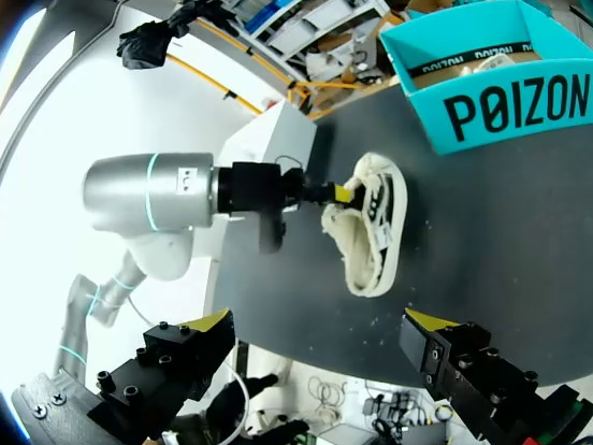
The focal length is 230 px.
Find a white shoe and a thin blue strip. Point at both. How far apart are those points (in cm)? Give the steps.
White shoe: pixel (376, 172), depth ≈ 37.4 cm
Thin blue strip: pixel (152, 162), depth ≈ 19.9 cm
Gap in the image plane ≈ 29.1 cm
Depth gap = 37.4 − 19.9 = 17.5 cm
Straight-line distance = √(gap in the image plane² + depth gap²) = √(29.1² + 17.5²) = 34.0 cm
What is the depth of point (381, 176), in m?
0.367
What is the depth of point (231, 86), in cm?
190.0
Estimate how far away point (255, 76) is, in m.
1.795
